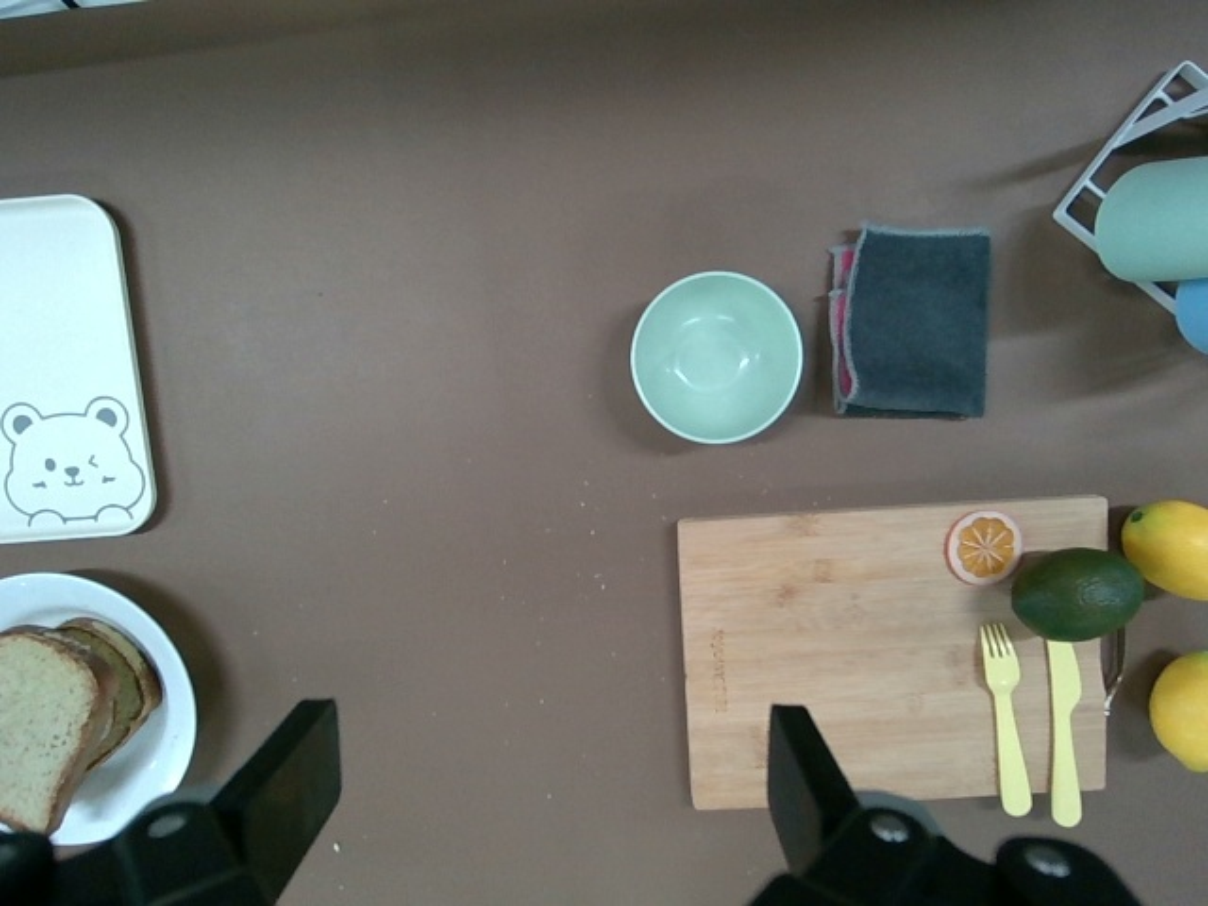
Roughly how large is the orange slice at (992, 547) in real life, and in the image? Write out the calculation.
Real span ≈ 5.7 cm
Edges: (946, 547), (1022, 547)
Span in the image = 1022 - 946 = 76 px
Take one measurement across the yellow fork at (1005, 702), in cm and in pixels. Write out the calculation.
Real span ≈ 15.6 cm
Edges: (996, 624), (1020, 813)
Span in the image = sqrt((1020 - 996)^2 + (813 - 624)^2) = 191 px
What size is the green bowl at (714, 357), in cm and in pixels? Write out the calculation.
Real span ≈ 12.2 cm
Edges: (631, 357), (803, 357)
Span in the image = 803 - 631 = 172 px
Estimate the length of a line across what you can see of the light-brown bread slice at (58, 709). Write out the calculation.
Real span ≈ 14.8 cm
Edges: (58, 640), (58, 827)
Span in the image = 827 - 640 = 187 px
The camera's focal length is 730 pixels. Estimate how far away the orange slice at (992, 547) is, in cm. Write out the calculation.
Distance from the camera = focal length * real span / span in the image = 730 * 5.7 / 76 = 54.8 cm
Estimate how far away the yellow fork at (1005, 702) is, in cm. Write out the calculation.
Distance from the camera = focal length * real span / span in the image = 730 * 15.6 / 191 = 59.6 cm
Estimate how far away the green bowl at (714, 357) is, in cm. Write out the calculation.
Distance from the camera = focal length * real span / span in the image = 730 * 12.2 / 172 = 51.8 cm
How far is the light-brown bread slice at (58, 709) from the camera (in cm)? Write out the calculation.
Distance from the camera = focal length * real span / span in the image = 730 * 14.8 / 187 = 57.8 cm
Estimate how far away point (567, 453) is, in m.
0.577
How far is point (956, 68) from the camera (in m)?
0.539
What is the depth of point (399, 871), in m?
0.617
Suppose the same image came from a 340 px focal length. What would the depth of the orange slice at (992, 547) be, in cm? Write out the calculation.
Distance from the camera = focal length * real span / span in the image = 340 * 5.7 / 76 = 25.5 cm
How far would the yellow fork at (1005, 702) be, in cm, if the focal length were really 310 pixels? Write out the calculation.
Distance from the camera = focal length * real span / span in the image = 310 * 15.6 / 191 = 25.3 cm
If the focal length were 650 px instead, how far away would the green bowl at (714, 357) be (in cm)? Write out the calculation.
Distance from the camera = focal length * real span / span in the image = 650 * 12.2 / 172 = 46.1 cm
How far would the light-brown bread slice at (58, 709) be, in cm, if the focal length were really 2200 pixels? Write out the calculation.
Distance from the camera = focal length * real span / span in the image = 2200 * 14.8 / 187 = 174.1 cm
